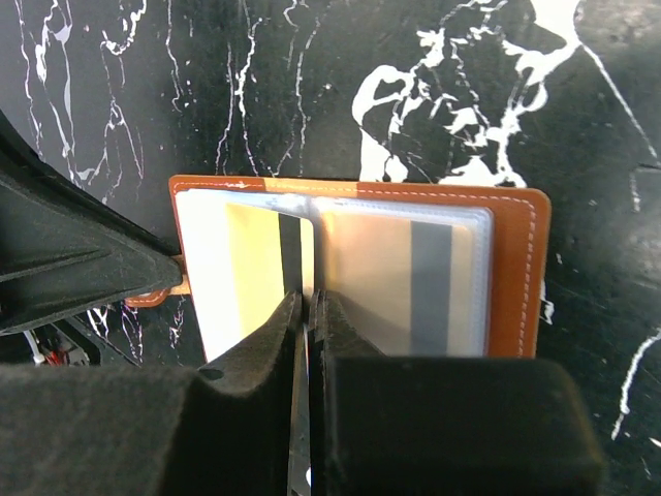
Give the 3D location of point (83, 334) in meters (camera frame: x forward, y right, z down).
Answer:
(0.328, -0.202, 0.067)

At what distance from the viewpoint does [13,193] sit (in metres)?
0.155

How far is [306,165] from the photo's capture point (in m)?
0.148

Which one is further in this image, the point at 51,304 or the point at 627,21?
the point at 51,304

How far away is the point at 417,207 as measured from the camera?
121 mm

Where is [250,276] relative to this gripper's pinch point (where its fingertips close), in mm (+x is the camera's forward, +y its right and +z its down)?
(17, -25, -7)

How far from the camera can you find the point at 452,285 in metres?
0.119

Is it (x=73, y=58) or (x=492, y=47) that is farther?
(x=73, y=58)

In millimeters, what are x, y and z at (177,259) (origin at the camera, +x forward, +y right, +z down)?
(198, -75, 4)

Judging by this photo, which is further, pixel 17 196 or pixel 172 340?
pixel 172 340

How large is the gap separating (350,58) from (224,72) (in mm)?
56

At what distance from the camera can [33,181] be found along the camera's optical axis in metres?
0.160

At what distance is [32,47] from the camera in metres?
0.228

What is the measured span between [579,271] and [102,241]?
181mm

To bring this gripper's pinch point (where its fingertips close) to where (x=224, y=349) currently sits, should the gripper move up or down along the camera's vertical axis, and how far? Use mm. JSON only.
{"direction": "down", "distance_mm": 30}

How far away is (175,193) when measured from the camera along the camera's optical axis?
0.601 feet

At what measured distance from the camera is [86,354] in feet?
1.044

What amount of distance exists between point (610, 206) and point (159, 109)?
17.8 cm

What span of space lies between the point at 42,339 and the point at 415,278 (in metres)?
0.367

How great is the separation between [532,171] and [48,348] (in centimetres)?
40.8

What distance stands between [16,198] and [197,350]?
4.57 inches

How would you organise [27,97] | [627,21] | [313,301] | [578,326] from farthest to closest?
[27,97] > [313,301] > [578,326] > [627,21]

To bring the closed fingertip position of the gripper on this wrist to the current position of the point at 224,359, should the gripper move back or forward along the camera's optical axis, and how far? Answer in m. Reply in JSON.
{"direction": "back", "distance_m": 0.064}

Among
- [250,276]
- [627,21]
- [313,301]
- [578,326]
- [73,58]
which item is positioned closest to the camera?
[627,21]

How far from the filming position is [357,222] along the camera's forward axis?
0.132m

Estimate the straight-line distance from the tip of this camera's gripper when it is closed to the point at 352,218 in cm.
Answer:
3.6

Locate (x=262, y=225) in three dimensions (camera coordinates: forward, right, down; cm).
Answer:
(15.4, -2.6, -1.0)
